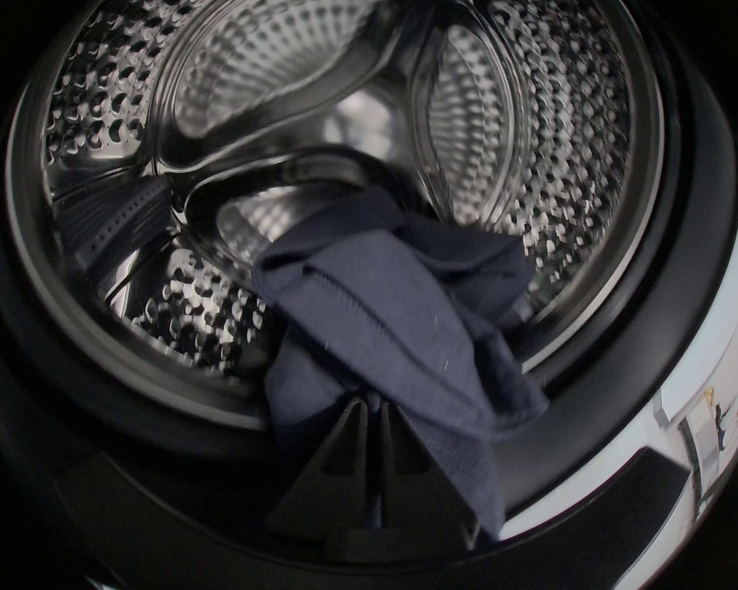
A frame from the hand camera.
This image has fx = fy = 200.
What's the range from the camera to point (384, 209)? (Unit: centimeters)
The camera is 13.4 cm from point (384, 209).

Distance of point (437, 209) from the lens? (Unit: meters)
Its depth is about 0.243 m.

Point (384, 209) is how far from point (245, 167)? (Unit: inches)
roughly 6.4 in

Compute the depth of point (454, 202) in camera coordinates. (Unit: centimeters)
The camera is 26.0 cm from point (454, 202).

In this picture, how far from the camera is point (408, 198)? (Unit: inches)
About 8.8 in from the camera.

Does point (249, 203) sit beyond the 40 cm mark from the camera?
No

